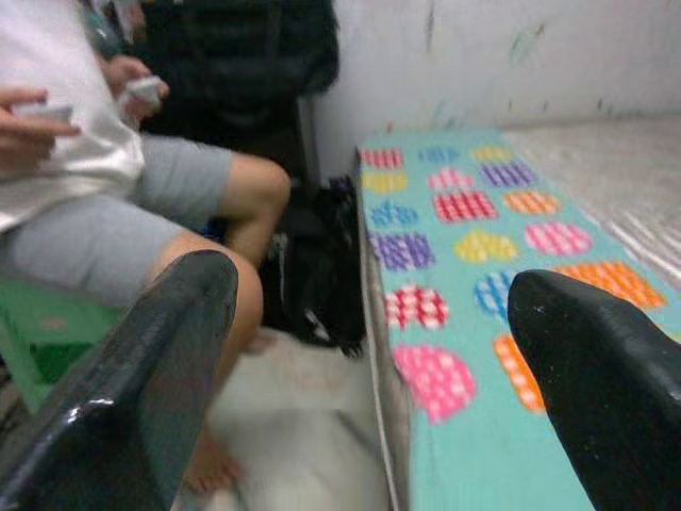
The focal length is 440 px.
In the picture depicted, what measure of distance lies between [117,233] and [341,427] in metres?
0.646

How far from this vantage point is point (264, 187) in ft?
3.131

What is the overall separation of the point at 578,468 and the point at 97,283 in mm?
688

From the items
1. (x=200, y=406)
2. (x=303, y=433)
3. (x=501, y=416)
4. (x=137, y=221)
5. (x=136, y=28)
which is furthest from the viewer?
(x=136, y=28)

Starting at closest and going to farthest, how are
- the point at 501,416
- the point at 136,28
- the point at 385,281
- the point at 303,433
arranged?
the point at 501,416, the point at 385,281, the point at 303,433, the point at 136,28

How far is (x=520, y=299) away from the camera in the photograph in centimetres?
9.7

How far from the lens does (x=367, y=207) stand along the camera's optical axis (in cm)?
102.9

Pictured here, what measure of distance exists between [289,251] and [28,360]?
623 mm

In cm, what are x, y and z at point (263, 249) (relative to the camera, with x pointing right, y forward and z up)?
(-19.0, 102.1, 1.4)

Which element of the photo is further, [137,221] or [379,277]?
[379,277]

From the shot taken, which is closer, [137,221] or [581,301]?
[581,301]

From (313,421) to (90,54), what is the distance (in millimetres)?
855

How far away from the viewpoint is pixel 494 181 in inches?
43.71

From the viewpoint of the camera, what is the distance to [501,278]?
76.8 cm

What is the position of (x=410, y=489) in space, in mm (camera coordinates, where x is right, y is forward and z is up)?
(69, 459, -247)

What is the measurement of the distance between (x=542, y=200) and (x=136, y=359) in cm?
107.3

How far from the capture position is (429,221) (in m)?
0.954

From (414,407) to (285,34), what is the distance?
85.5 cm

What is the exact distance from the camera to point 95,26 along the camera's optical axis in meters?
1.095

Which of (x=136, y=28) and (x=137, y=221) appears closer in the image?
(x=137, y=221)

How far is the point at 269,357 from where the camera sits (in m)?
1.208

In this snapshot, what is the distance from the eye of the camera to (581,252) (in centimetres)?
81.6

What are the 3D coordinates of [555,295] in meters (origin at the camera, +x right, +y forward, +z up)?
(0.040, 0.083, -0.008)
